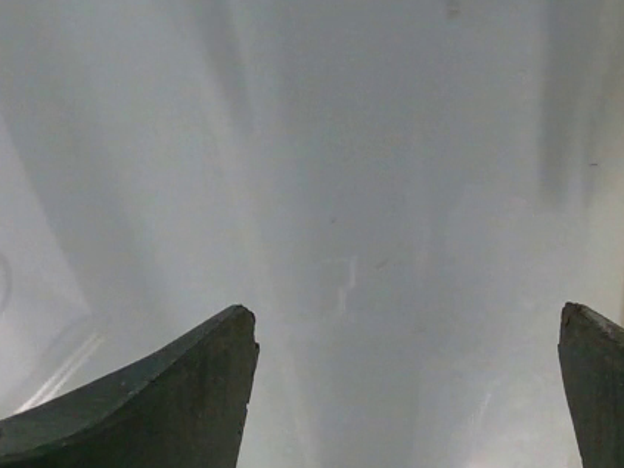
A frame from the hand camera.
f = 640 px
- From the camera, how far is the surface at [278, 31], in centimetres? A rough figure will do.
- 15 cm
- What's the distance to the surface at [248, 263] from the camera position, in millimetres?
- 194 mm
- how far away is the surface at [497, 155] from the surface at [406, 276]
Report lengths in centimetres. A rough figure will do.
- 5 cm
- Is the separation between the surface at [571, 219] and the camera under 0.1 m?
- No
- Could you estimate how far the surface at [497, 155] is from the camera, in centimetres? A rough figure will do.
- 15 cm
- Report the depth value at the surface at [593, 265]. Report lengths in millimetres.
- 156 mm
